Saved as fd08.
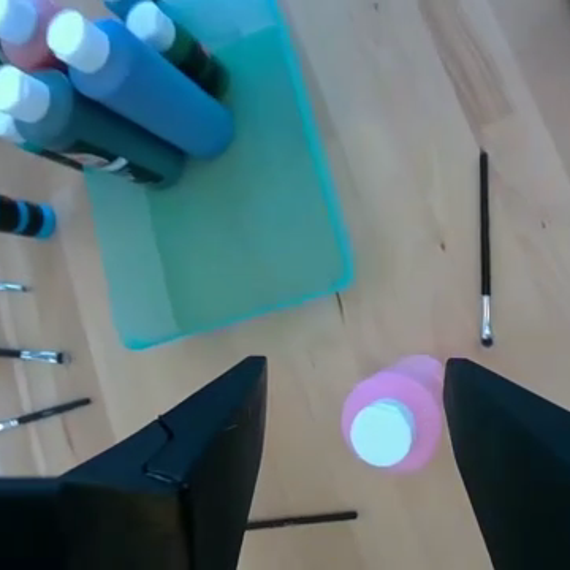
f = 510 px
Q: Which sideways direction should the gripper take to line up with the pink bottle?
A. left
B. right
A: B
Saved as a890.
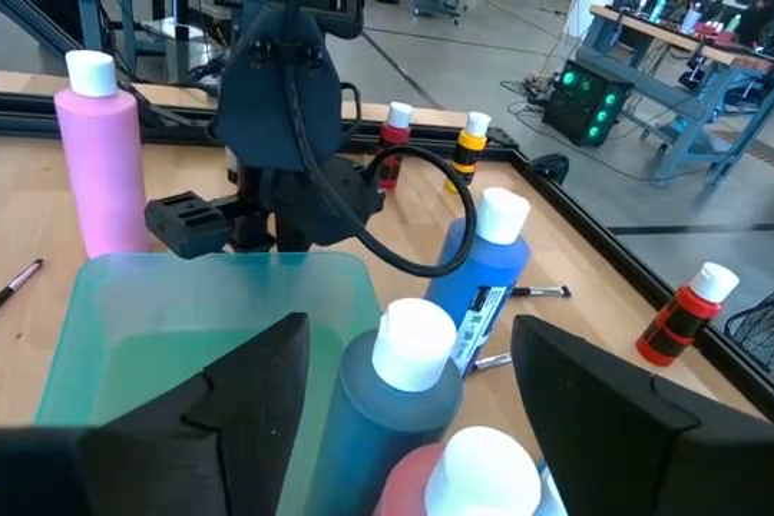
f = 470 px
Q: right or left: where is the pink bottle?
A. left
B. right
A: A
